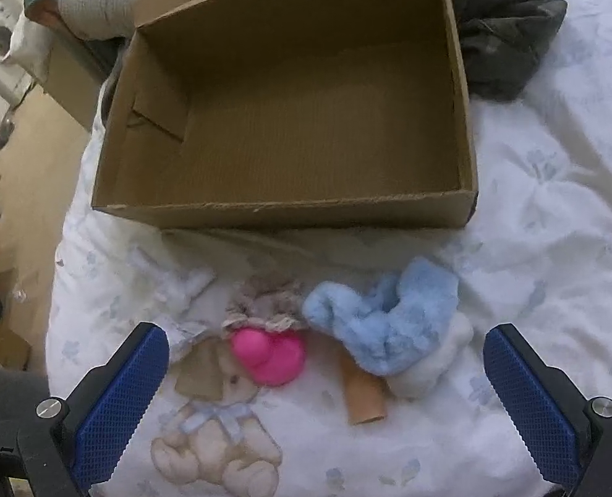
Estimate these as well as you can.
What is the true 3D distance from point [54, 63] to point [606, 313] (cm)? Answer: 113.9 centimeters
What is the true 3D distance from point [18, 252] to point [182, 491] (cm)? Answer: 157.0 centimeters
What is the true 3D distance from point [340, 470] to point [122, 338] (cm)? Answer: 22.8 centimeters
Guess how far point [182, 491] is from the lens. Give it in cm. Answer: 25.0 centimeters
